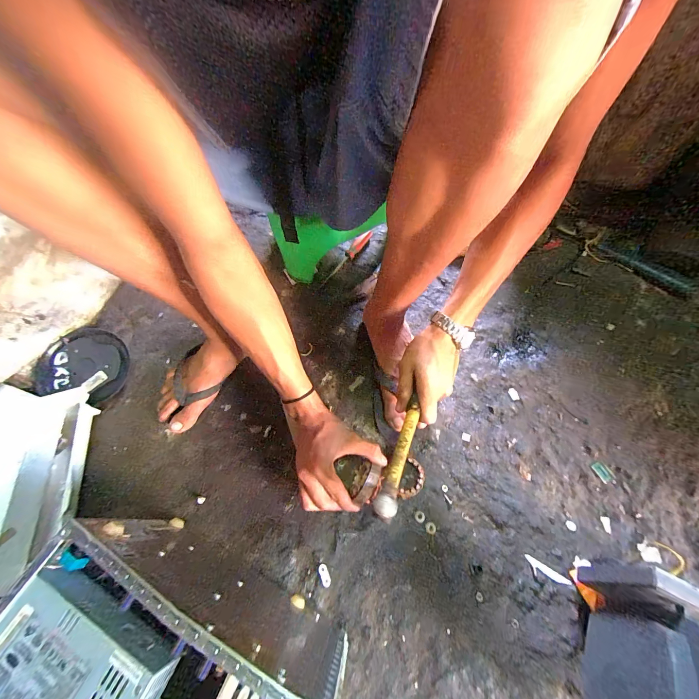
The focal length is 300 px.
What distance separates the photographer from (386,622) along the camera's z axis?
0.388m

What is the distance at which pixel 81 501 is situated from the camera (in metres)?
0.458

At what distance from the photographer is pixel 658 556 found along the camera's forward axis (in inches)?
15.54

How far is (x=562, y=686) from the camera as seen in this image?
0.347 metres

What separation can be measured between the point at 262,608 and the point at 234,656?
186 mm

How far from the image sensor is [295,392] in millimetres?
411

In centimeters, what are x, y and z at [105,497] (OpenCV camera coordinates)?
(-37.5, 22.9, 46.2)

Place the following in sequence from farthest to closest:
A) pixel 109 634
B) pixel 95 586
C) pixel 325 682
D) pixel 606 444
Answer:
pixel 606 444, pixel 325 682, pixel 95 586, pixel 109 634

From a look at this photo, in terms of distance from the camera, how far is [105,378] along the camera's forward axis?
0.553 metres

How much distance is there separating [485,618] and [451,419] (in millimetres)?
256

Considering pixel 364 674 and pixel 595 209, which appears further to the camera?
pixel 595 209

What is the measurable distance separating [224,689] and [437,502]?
12.41 inches

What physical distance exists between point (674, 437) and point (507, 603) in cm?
37.2

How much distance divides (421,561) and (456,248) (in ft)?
1.341

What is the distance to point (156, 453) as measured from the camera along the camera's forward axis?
50.3cm

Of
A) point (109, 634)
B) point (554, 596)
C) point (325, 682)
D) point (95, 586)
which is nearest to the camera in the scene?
point (109, 634)

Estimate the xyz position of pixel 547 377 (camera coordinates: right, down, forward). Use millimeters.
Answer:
(343, 49, 520)

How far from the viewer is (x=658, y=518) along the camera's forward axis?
1.391 ft

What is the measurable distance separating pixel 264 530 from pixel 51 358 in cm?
50.3

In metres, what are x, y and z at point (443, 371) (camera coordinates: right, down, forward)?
(0.125, 0.029, 0.398)

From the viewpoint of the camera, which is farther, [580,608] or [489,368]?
[489,368]

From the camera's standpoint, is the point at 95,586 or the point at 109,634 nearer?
the point at 109,634

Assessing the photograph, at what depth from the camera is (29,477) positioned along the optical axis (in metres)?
0.426
